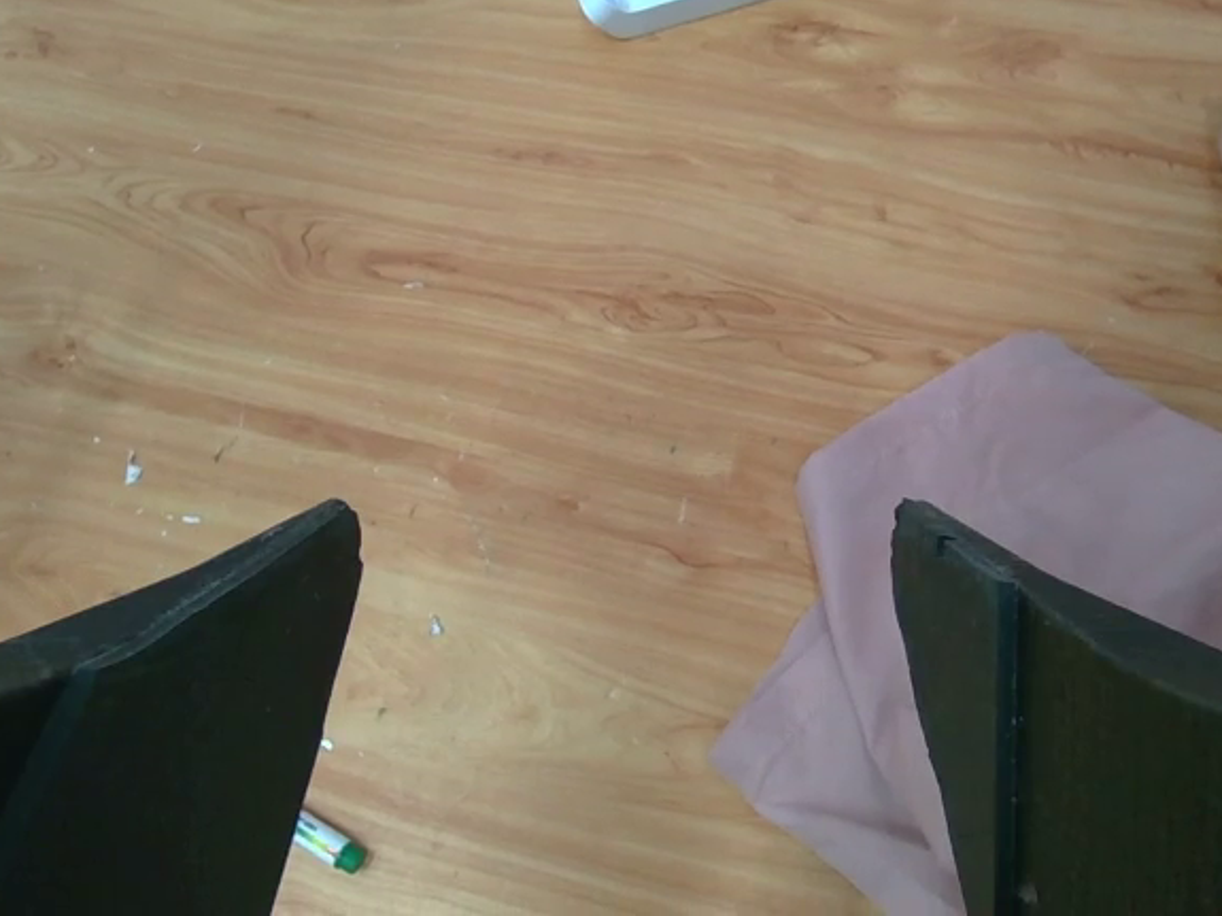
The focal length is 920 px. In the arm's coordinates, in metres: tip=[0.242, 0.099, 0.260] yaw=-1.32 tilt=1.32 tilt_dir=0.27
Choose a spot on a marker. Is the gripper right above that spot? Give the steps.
Marker: pixel (321, 840)
Where the gripper would land: (692, 711)
Offset right in the image ≈ -0.143 m
Offset up in the image ≈ -0.048 m
Image right, in the arm's axes = (cos(yaw), sin(yaw)) = (cos(-1.32), sin(-1.32)) = (0.248, -0.969)
Image up, in the arm's axes = (-sin(yaw), cos(yaw)) = (0.969, 0.248)
Move = offset right * image right + offset up * image up = -0.143 * (0.248, -0.969) + (-0.048) * (0.969, 0.248) = (-0.082, 0.127) m
Goal = tip + move = (0.242, 0.099) + (-0.082, 0.127) = (0.160, 0.226) m
Distance to move = sqrt((-0.082)^2 + 0.127^2) = 0.151 m
Lined up (within 0.02 m)? 0.151 >= 0.02, so no
